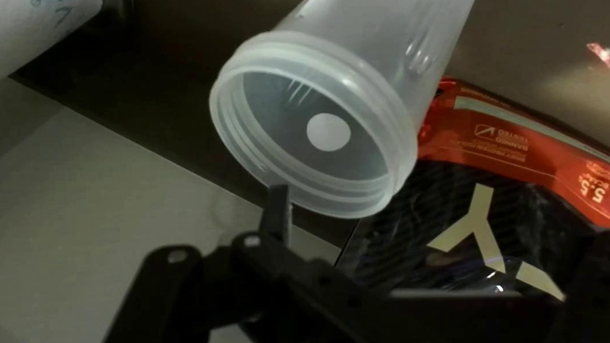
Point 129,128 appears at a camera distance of 49.7 cm.
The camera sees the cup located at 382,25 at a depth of 17.3 cm.
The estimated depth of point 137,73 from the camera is 53.8 cm.
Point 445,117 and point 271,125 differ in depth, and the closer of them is point 271,125.
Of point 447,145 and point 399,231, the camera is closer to point 399,231.
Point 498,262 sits 22.5 cm from the camera.
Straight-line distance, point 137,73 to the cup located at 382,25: 44.2 cm.
